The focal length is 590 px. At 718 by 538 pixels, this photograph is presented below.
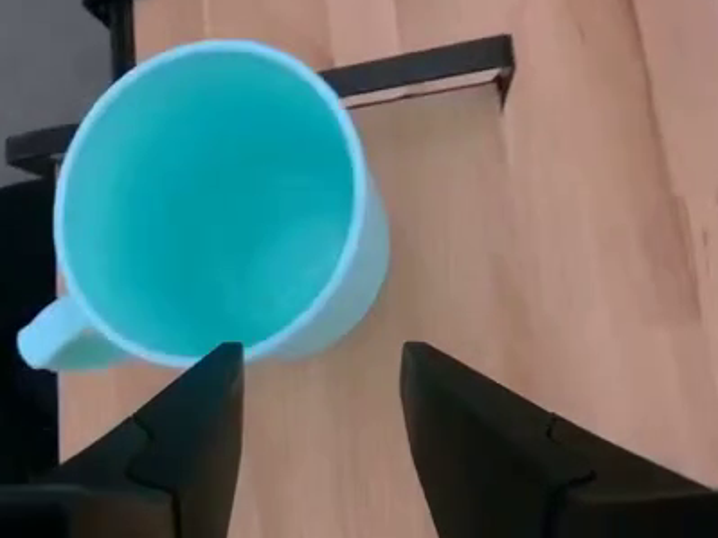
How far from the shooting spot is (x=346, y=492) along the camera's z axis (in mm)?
221

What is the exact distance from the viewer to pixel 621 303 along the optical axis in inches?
14.01

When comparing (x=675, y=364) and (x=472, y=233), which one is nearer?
(x=472, y=233)

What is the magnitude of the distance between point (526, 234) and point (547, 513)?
0.317 m

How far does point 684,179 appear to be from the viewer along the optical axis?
1.185 feet

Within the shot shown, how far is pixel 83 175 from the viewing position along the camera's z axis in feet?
0.542

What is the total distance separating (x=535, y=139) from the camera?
376 millimetres

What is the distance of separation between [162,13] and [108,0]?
0.051 meters

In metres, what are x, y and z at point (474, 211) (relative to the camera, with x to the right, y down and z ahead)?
(0.042, -0.022, 0.228)

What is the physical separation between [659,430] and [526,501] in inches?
12.45

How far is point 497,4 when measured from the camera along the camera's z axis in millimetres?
392

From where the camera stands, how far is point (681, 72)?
1.214 ft

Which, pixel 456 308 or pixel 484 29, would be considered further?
pixel 484 29

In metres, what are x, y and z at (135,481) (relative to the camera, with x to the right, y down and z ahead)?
(-0.022, 0.021, 0.056)

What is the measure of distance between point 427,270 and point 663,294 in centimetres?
19.1

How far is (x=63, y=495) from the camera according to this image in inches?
1.32

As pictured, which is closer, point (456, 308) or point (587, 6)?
point (456, 308)

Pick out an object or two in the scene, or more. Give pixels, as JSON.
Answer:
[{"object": "mug", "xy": [218, 234]}]
